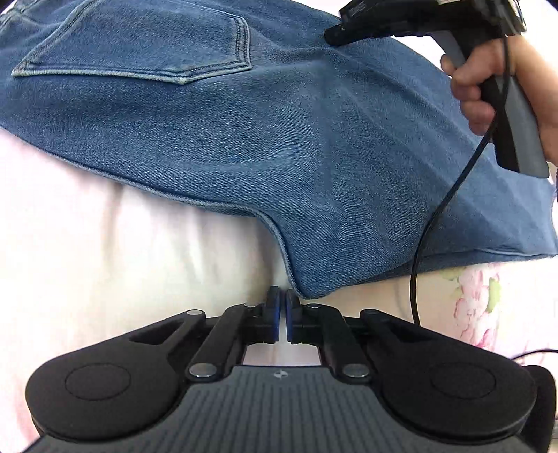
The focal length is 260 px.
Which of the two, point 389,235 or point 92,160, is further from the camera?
point 389,235

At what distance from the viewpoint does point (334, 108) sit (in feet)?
0.540

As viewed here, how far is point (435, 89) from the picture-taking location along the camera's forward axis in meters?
0.221

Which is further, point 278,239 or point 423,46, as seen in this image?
point 423,46

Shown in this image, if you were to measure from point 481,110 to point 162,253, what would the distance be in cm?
25.3

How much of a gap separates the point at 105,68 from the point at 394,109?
0.736 feet

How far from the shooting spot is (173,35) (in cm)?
13.1

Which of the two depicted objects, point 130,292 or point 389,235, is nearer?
point 130,292

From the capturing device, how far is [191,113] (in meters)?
0.128

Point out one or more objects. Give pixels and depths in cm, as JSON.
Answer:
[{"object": "jeans", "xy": [279, 146], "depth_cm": 14.0}]

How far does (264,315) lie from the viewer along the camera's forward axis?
0.098 m

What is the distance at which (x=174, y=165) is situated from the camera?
12.1 cm

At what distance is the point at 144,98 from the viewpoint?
11.7 centimetres

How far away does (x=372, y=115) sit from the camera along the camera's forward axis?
179mm

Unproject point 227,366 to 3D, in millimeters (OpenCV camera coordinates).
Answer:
(-15, 37, 60)

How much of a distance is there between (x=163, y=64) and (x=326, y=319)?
0.552ft

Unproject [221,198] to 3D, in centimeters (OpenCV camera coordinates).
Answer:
(-3.2, -1.4, 12.3)

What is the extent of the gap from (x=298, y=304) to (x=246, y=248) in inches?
1.86
